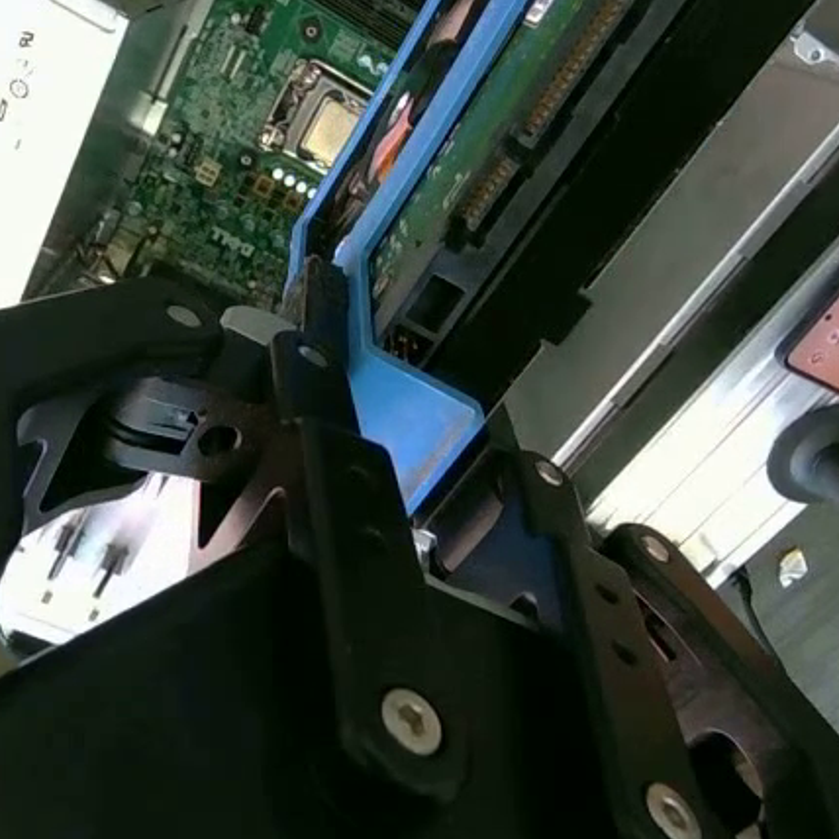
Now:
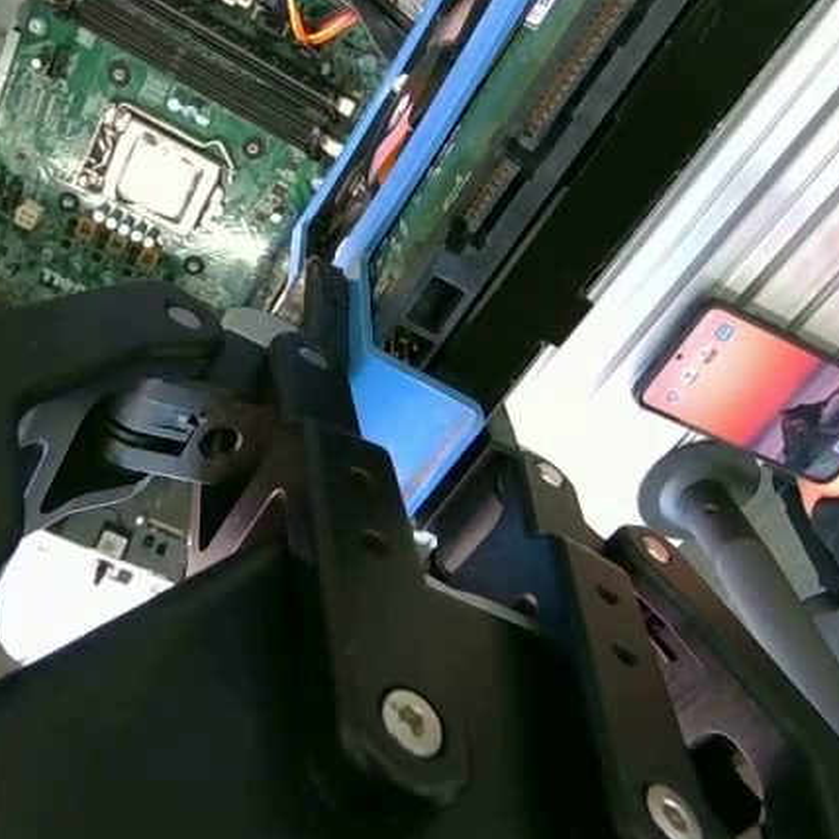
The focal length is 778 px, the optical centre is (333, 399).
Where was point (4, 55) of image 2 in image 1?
[196, 13]
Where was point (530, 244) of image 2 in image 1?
moved
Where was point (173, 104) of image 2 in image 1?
[363, 61]
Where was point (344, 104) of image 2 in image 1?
hidden
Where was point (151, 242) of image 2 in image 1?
hidden
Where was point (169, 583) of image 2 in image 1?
hidden
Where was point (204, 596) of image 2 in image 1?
on the gripper
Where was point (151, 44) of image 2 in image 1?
out of view
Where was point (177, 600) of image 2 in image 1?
on the gripper
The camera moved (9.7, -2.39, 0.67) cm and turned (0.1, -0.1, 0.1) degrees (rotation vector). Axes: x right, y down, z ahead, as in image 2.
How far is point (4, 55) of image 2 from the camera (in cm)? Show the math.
In image 1: (196, 13)
Lens distortion: small
Without the rotation = (196, 13) rotated by (-0.1, 0.1, -0.1) degrees = (197, 15)
Shift in x = 197 - 4 = 193 px
Pixels from centre = 197 - 333 = -136 px
Depth = (focal length · move right - pixels from centre · move ahead) / shift = (778 · 9.7 - (-136) · 0.67) / 193 = (7546.6 - (-91.12)) / 193 = 7637.72 / 193 = 39.6 cm
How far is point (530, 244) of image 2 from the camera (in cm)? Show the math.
In image 1: it moved, so can't triangulate
Depth by eye ≈ 12.7 cm
